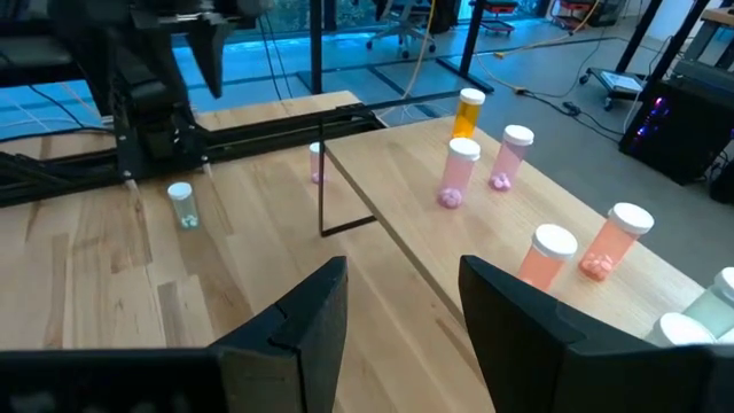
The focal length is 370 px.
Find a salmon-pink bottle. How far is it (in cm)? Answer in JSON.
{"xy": [631, 221], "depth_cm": 25.3}
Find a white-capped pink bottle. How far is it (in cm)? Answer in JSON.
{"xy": [518, 137], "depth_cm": 33.6}
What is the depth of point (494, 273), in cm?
9.0
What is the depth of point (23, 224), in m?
0.468
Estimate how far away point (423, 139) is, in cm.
43.3
